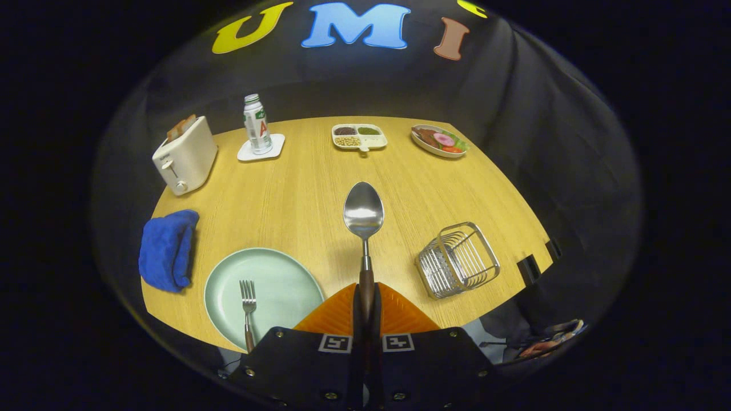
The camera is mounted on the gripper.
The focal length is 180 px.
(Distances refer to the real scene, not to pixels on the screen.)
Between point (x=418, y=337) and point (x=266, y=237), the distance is 0.30 m.
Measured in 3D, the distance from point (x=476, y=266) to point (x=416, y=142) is 0.48 m.
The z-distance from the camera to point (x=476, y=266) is 0.30 m.
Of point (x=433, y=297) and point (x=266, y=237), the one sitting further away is point (x=266, y=237).
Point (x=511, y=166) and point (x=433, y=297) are 0.88 m apart.
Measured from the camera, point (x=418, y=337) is 0.06 m away.
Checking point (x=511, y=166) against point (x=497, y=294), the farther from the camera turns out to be point (x=511, y=166).
